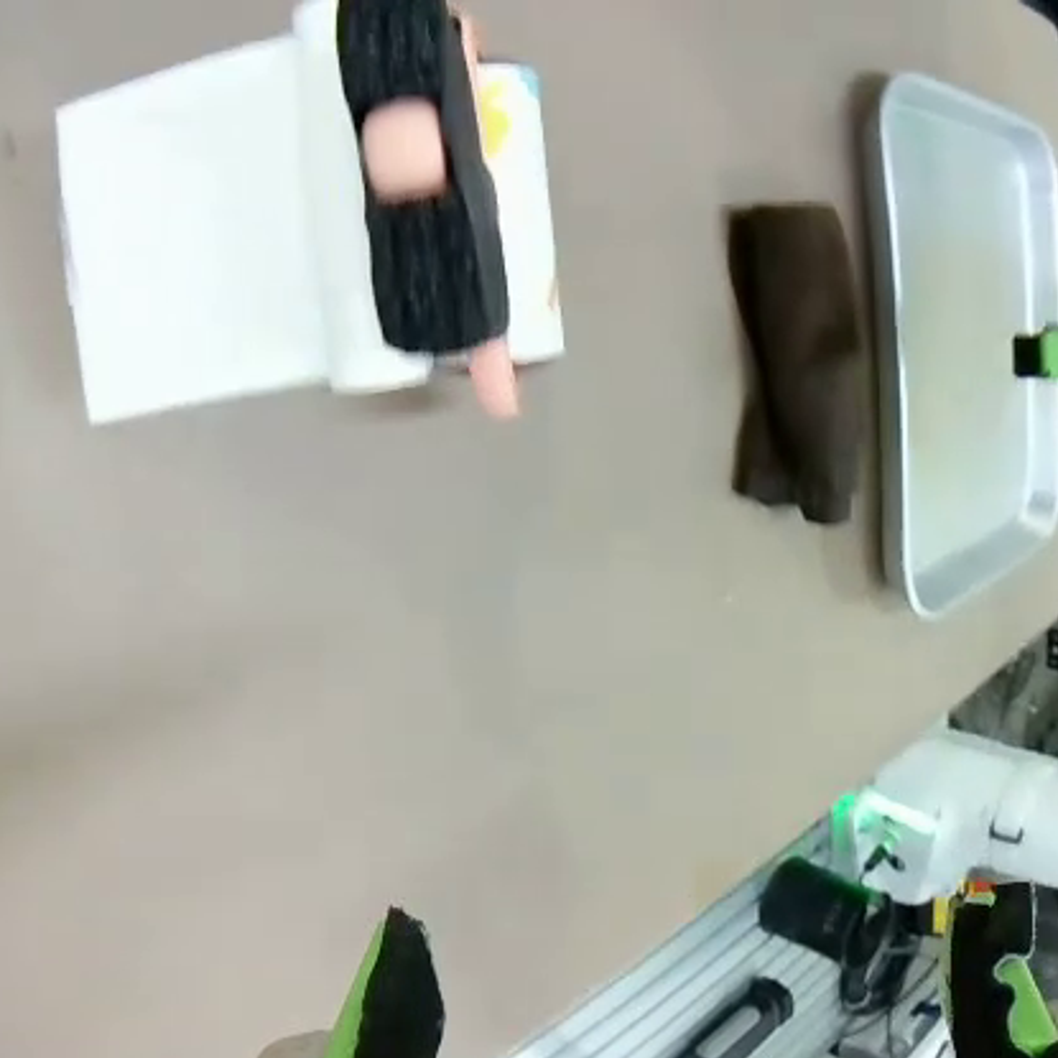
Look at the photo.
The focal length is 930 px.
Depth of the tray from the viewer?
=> 623 mm
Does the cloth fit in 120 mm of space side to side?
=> Yes
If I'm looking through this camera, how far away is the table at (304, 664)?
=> 322 mm
